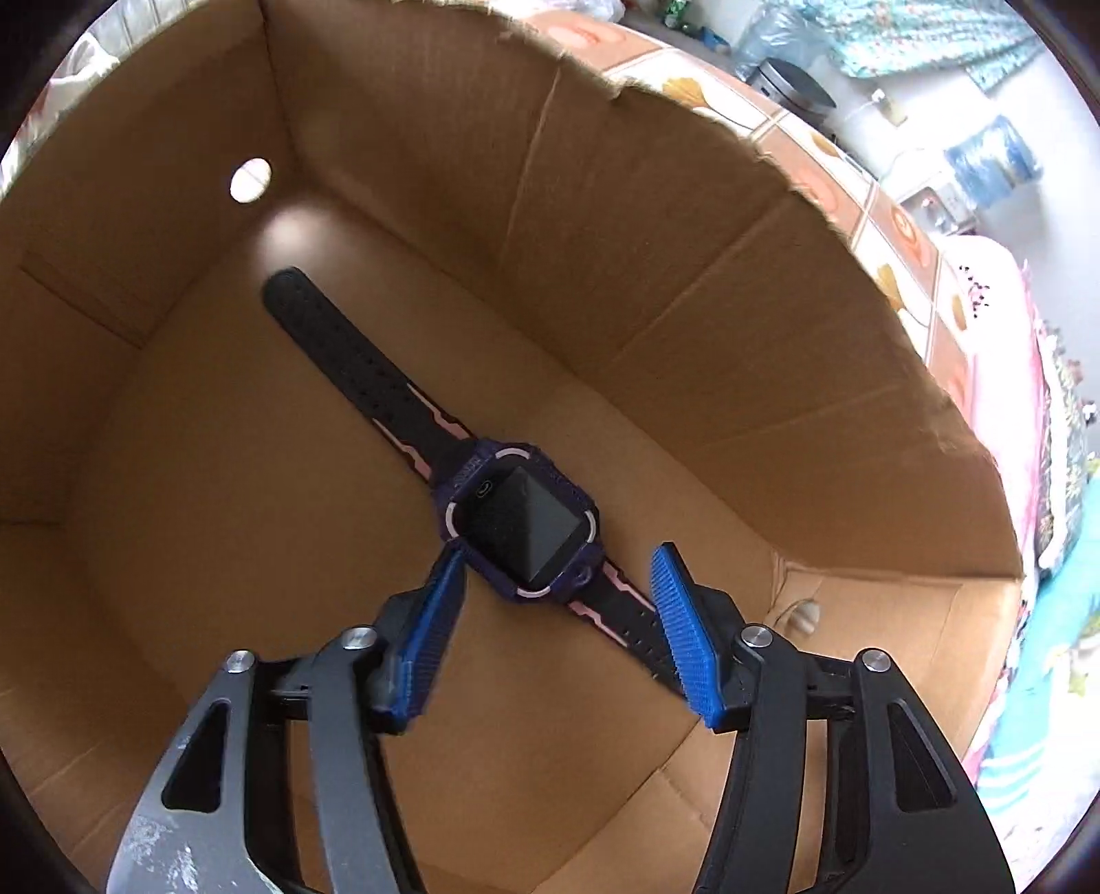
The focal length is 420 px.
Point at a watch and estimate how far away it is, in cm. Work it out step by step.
Pixel: (524, 526)
Edges: (437, 524), (518, 442)
Size in the image = √((518 - 437)² + (524 - 442)²) = 115 px
True size ≈ 3.9 cm
Distance = focal length × true size / size in the image = 420 × 3.9 / 115 = 14.2 cm
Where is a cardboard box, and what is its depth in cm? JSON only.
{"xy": [575, 256], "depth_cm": 11.8}
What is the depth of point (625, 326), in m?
0.132
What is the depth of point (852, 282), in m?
0.070
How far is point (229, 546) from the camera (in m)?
0.124
